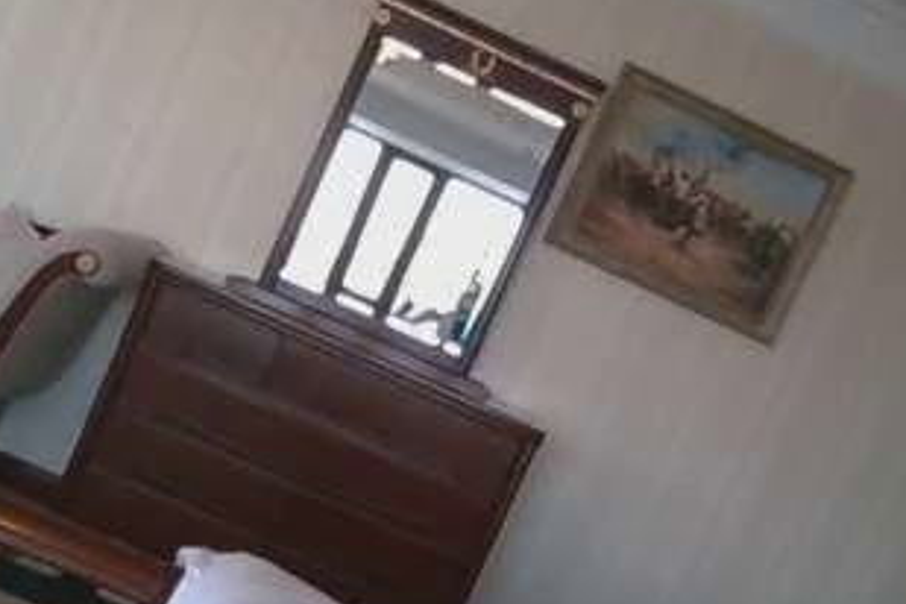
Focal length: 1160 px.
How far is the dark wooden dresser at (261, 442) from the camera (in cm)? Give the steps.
Physical size ≈ 112.8 cm
Opposite edges: (108, 378), (494, 541)
Apparent size = sqrt((494 - 108)^2 + (541 - 378)^2) = 419 px
Distance from the camera = focal length * physical size / apparent size = 1160 * 112.8 / 419 = 312.3 cm
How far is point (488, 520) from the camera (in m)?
3.200
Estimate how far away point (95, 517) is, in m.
3.119
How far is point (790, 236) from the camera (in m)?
3.620
